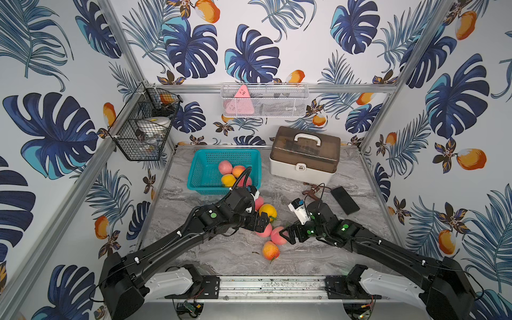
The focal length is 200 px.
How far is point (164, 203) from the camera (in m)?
0.995
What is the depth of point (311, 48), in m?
0.833
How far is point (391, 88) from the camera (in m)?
0.955
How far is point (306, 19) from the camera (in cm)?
75.1
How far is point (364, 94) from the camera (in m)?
0.992
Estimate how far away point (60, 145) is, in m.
0.551
